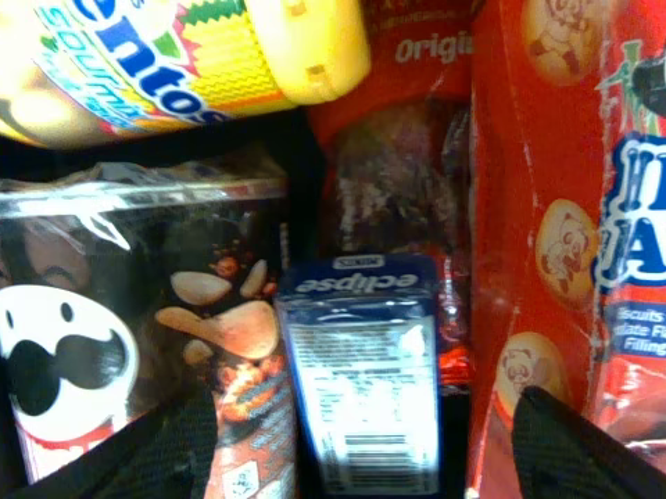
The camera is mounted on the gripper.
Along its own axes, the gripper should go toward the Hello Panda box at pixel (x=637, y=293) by 2.0in to the right and 1.1in up.
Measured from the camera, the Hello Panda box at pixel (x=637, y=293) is 3.2in away.
